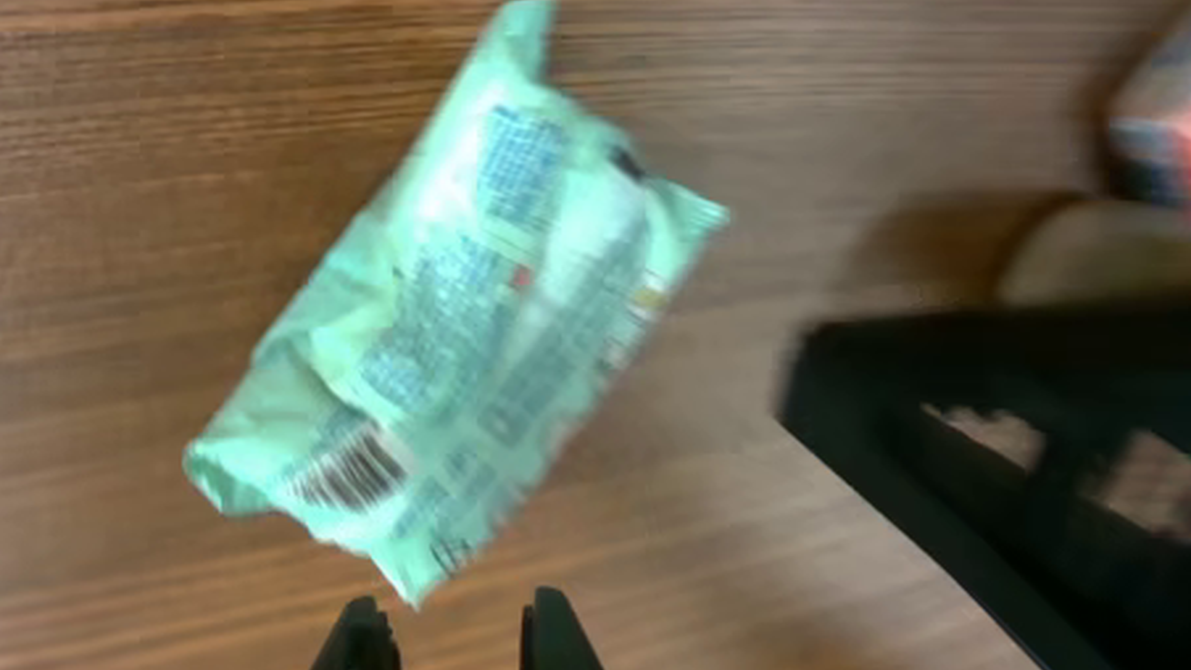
1. If someone assumed the barcode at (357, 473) was exactly as large as the mint wipes pack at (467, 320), would they underestimate or overestimate the size of the barcode? Format: JSON
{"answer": "overestimate"}
2. If a camera's view just spans the barcode, would the mint wipes pack at that same distance fit inside it too? Format: JSON
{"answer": "no"}
3. Is a left pan the correct fix for the barcode being off-centre? Format: JSON
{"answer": "yes"}
4. Is the barcode farther from the left or right edge of the photo? Format: JSON
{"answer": "right"}
